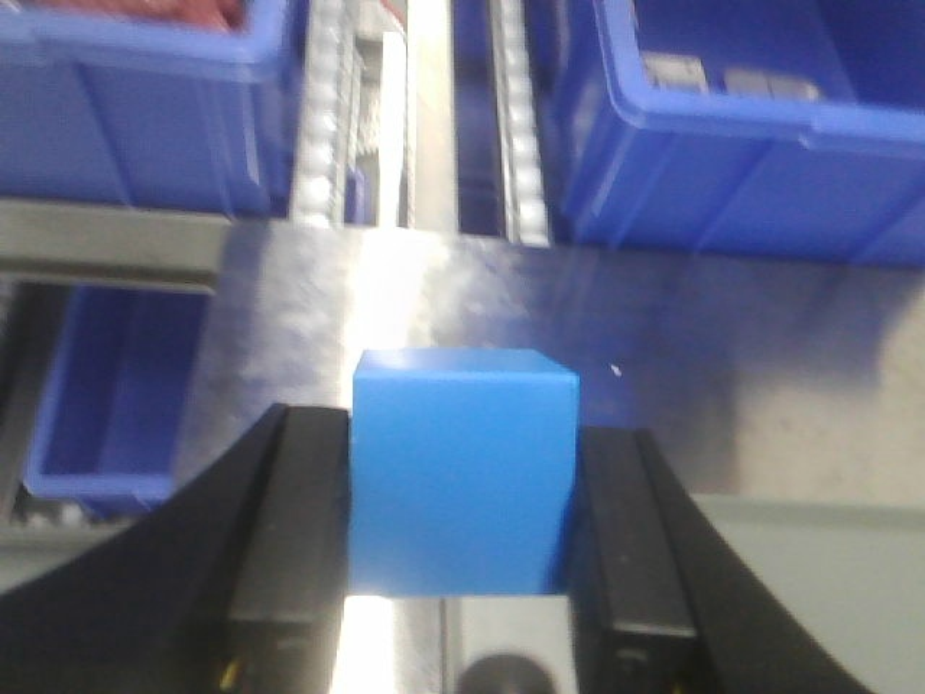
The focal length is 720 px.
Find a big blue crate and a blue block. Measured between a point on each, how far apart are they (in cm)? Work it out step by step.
Big blue crate: at (724, 169), depth: about 46.3 cm
Blue block: at (464, 447), depth: about 10.4 cm
Offset across the image: about 20.9 cm
Depth offset = 46.3 - 10.4 = 35.9 cm
Straight-line distance = sqrt(offset across the image^2 + depth offset^2) = sqrt(20.9^2 + 35.9^2) = 41.5 cm
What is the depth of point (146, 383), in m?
0.98
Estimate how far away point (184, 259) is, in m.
0.54
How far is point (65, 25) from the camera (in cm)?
36.2
